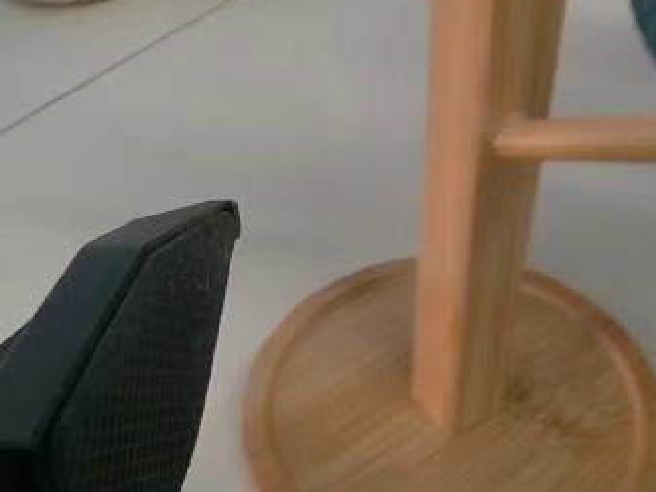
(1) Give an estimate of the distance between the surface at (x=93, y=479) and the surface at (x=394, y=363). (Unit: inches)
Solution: Around 7 in
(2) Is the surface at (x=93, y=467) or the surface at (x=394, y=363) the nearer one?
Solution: The surface at (x=93, y=467)
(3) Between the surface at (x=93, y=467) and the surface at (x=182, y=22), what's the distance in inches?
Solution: Around 16 in
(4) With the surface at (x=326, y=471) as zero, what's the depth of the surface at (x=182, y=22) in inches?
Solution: Around 9 in
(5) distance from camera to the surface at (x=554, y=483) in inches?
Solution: Around 8 in
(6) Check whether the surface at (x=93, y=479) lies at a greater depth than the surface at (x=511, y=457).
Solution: No
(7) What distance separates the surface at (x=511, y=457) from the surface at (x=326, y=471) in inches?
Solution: Around 2 in
